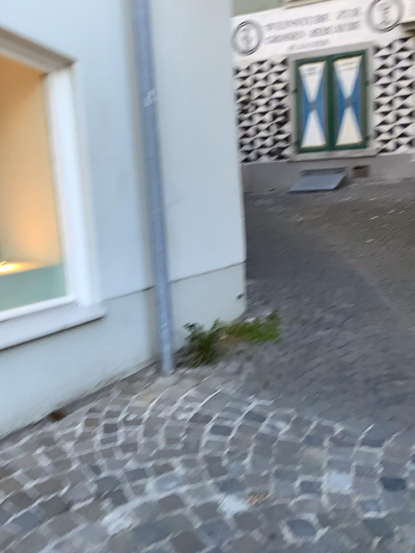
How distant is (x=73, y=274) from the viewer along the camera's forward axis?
107 inches

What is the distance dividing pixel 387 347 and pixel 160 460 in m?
1.65

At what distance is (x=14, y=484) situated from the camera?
2.11 meters

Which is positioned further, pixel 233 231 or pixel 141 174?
pixel 233 231

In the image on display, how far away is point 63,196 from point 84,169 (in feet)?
0.53

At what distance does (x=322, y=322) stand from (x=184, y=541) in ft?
6.90

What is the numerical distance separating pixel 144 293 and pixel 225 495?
1325 mm

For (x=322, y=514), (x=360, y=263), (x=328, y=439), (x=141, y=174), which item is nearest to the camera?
(x=322, y=514)

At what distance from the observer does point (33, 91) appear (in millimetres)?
2775

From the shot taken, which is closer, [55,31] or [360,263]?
[55,31]

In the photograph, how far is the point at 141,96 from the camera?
2.91 m

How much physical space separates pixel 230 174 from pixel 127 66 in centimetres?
100

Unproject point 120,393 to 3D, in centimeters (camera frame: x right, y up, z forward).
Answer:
(-44, -58, 288)

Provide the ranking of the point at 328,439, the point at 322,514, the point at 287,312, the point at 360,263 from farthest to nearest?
the point at 360,263 > the point at 287,312 > the point at 328,439 > the point at 322,514

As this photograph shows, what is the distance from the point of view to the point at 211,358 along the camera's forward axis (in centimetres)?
323

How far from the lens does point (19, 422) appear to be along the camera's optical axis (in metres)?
2.49

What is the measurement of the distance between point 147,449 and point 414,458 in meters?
1.04

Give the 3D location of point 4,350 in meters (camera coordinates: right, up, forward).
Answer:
(-0.84, -0.31, 2.40)

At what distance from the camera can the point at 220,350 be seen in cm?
330

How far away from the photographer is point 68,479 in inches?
83.8

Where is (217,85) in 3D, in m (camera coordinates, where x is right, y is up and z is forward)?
(0.06, 1.13, 3.41)

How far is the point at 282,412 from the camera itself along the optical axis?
2.63 meters

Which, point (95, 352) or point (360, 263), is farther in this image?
point (360, 263)
